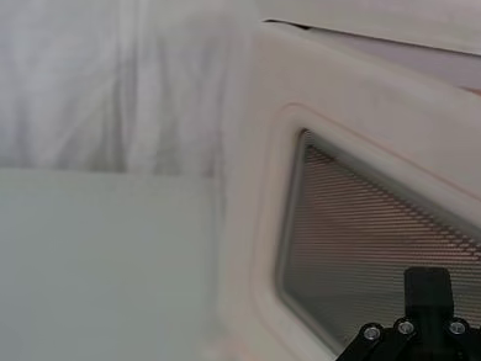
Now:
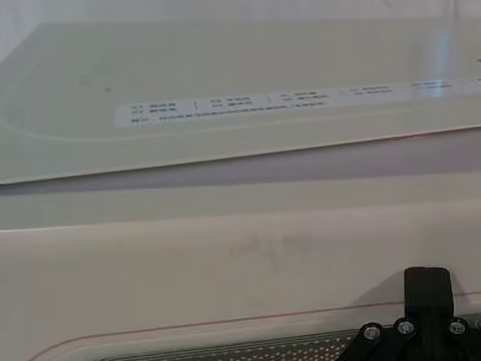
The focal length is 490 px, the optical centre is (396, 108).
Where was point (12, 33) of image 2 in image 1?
out of view
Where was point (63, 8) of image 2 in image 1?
out of view
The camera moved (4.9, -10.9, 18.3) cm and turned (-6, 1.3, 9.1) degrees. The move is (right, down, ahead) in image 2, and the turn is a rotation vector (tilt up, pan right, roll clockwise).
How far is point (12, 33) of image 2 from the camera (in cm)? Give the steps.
In image 1: out of view, so can't triangulate
Depth by eye ≈ 43.2 cm
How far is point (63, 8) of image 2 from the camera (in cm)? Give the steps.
In image 1: out of view, so can't triangulate
Depth by eye ≈ 44.1 cm
